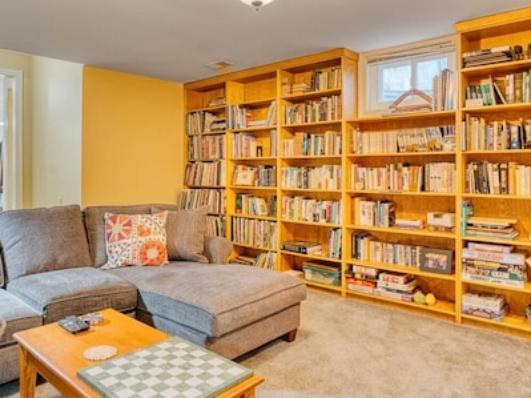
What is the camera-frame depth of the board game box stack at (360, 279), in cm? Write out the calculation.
Edges: (345, 276), (377, 282)
Actual size across the line of sight ≈ 28.9 cm
Size in pixels = √((377 − 345)² + (282 − 276)²) = 33 px
Focal length ≈ 410 px
Depth = focal length × actual size ÷ size in pixels = 410 × 28.9 ÷ 33 = 359.1 cm
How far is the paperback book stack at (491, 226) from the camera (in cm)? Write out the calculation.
Edges: (464, 226), (517, 230)
Actual size across the line of sight ≈ 39.2 cm
Size in pixels = √((517 − 464)² + (230 − 226)²) = 53 px
Depth = focal length × actual size ÷ size in pixels = 410 × 39.2 ÷ 53 = 303.2 cm
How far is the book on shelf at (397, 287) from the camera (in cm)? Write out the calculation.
Edges: (377, 286), (417, 286)
Actual size across the line of sight ≈ 33.5 cm
Size in pixels = 417 − 377 = 40 px
Depth = focal length × actual size ÷ size in pixels = 410 × 33.5 ÷ 40 = 343.4 cm
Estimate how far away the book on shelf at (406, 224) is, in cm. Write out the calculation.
Edges: (393, 223), (424, 225)
Actual size across the line of sight ≈ 25.7 cm
Size in pixels = √((424 − 393)² + (225 − 223)²) = 31 px
Depth = focal length × actual size ÷ size in pixels = 410 × 25.7 ÷ 31 = 339.9 cm
